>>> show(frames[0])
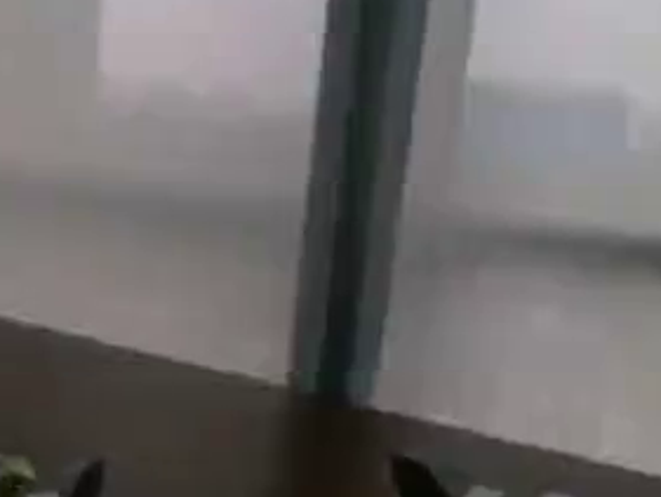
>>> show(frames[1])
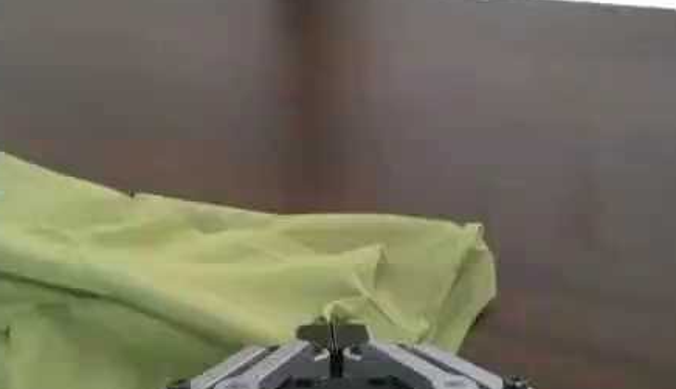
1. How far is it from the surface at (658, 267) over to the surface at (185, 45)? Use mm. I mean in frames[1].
Somewhere around 466 millimeters.
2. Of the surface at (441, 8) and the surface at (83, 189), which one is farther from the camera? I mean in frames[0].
The farther one is the surface at (83, 189).
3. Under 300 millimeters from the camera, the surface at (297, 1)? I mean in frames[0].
No
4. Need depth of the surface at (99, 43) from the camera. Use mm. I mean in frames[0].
About 775 millimeters from the camera.
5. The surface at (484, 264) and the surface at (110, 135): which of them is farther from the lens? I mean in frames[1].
I think the surface at (110, 135).
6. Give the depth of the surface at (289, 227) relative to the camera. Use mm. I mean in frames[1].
That's 313 millimeters.
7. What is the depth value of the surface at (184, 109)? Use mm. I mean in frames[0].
Around 742 millimeters.
